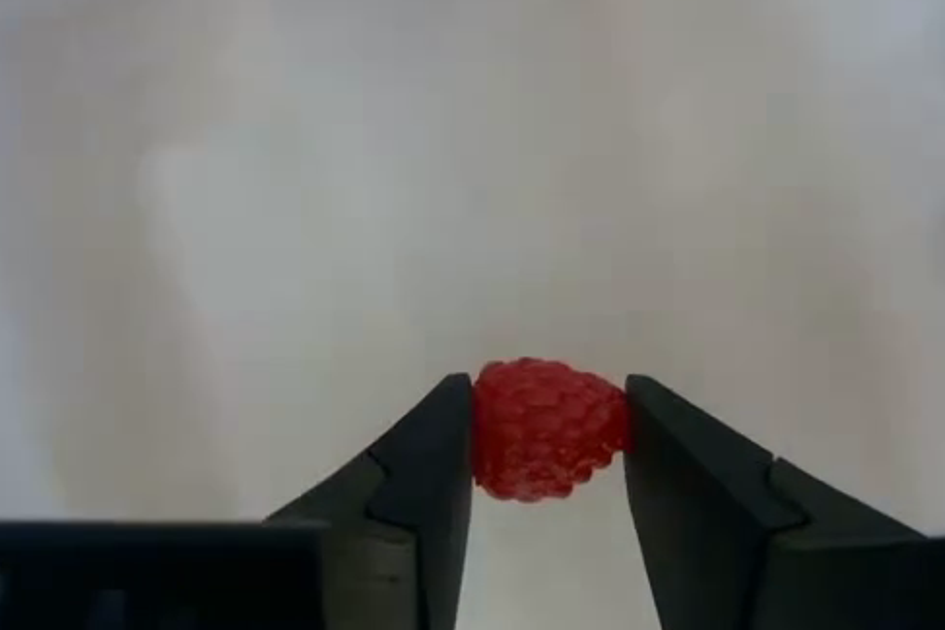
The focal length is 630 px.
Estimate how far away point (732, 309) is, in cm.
17.2
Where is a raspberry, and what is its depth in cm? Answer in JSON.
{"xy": [550, 409], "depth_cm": 9.5}
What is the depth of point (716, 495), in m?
0.068
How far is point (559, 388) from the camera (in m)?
0.098
